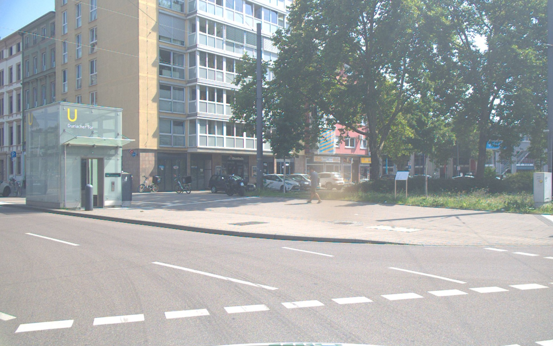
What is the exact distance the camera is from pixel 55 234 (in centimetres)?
1145

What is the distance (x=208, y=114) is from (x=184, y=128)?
234cm

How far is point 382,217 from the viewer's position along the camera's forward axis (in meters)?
15.9

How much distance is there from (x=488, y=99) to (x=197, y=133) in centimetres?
2304

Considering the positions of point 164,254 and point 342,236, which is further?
point 342,236

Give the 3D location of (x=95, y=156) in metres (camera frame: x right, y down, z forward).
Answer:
(-8.11, -0.59, 20.27)

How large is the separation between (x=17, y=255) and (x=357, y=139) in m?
52.7

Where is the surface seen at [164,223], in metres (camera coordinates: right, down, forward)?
(-3.45, 1.49, 13.81)

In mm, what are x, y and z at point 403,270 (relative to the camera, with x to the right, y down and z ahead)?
(1936, 1500, 7348)

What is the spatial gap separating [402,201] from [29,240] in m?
15.3

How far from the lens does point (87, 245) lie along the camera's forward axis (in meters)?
9.72

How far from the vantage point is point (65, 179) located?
19.2 meters

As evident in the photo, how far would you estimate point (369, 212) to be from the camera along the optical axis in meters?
17.3

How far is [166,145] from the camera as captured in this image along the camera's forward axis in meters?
38.1

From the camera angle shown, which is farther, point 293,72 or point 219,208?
point 293,72

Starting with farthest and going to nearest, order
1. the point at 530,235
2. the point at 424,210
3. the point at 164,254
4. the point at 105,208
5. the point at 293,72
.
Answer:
the point at 293,72
the point at 105,208
the point at 424,210
the point at 530,235
the point at 164,254

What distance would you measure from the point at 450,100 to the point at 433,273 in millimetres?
26631

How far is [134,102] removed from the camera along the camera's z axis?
36614 mm

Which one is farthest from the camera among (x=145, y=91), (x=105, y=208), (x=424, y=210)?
(x=145, y=91)

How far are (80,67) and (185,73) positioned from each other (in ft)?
36.9

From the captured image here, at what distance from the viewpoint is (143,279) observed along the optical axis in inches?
258

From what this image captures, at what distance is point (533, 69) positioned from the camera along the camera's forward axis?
26.1 meters
